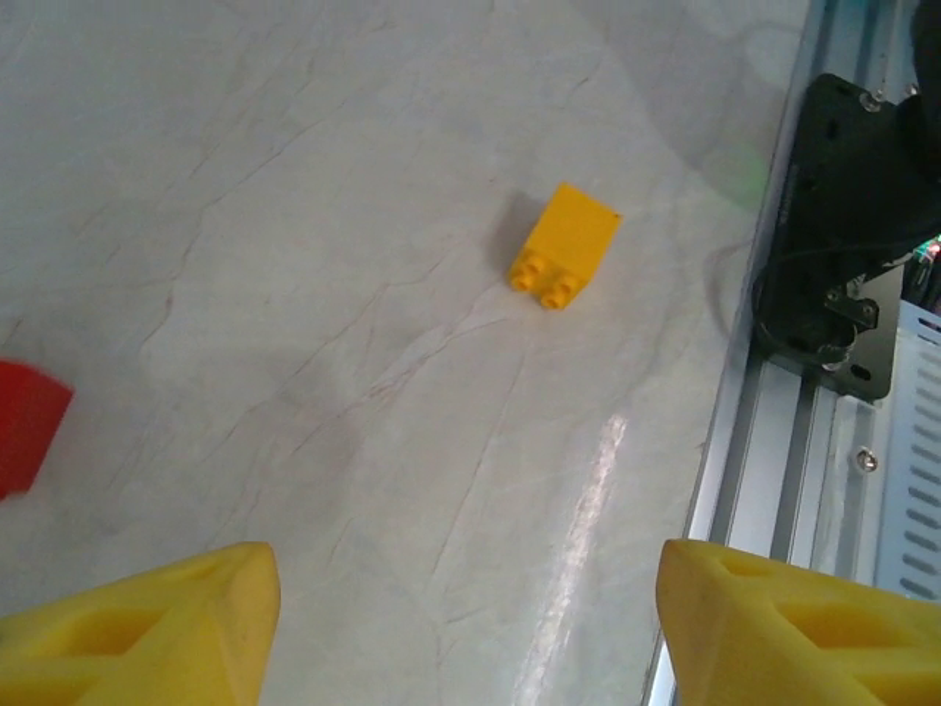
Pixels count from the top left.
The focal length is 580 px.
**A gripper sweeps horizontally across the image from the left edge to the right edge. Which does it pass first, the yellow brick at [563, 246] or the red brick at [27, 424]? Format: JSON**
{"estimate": "the red brick"}

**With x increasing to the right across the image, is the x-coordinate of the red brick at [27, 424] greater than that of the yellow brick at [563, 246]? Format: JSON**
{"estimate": "no"}

